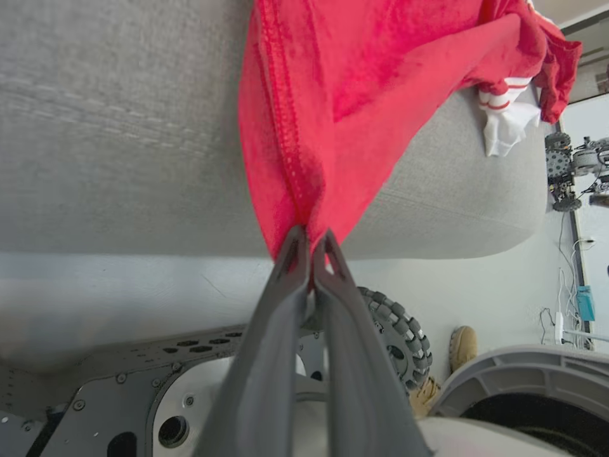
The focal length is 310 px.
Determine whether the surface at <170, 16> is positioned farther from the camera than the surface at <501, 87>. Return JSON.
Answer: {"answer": false}
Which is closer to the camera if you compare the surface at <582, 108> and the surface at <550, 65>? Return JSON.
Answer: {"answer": "surface at <550, 65>"}
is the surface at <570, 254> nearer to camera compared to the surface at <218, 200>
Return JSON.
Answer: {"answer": false}
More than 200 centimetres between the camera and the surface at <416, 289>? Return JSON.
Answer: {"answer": false}
